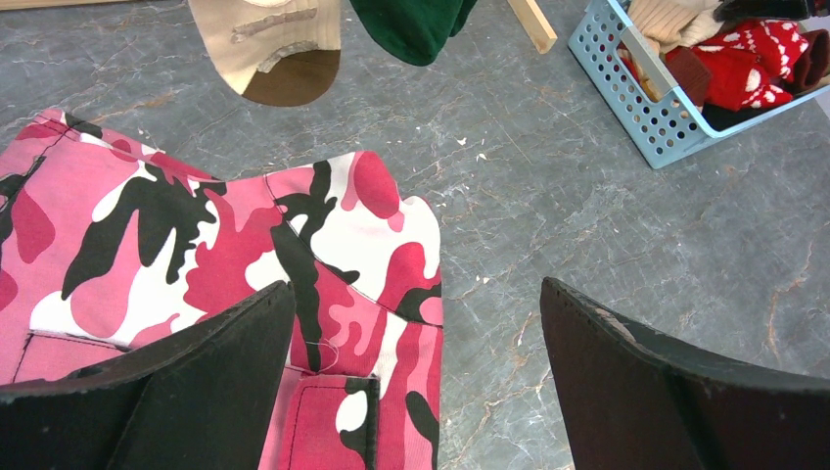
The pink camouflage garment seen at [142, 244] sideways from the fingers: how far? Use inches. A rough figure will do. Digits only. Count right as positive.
-7
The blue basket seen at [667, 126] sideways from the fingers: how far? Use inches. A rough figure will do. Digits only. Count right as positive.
10
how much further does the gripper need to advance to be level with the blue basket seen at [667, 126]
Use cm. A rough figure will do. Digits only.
29
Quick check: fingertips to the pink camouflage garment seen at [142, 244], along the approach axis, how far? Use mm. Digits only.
90
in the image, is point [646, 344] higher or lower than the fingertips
lower
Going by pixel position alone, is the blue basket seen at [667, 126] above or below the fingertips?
above
